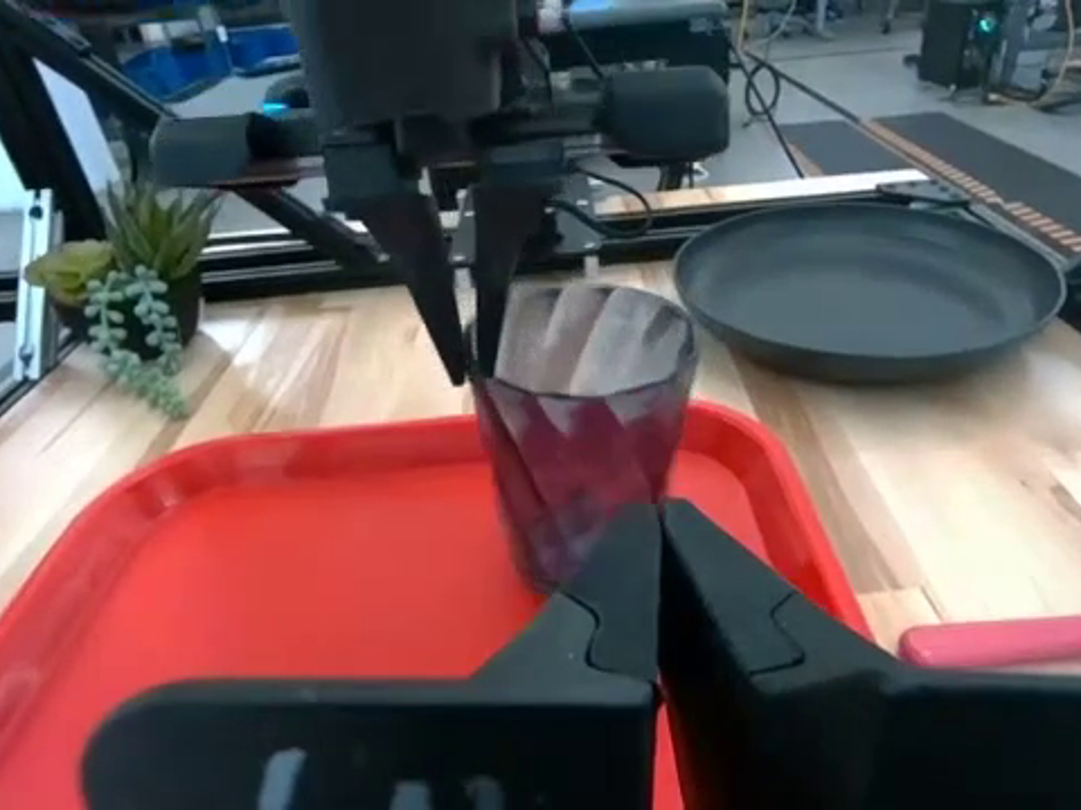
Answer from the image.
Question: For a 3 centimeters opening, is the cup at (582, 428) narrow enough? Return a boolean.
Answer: false

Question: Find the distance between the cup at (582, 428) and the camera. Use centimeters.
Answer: 24.6 centimeters

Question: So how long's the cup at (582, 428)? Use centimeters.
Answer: 12.5 centimeters

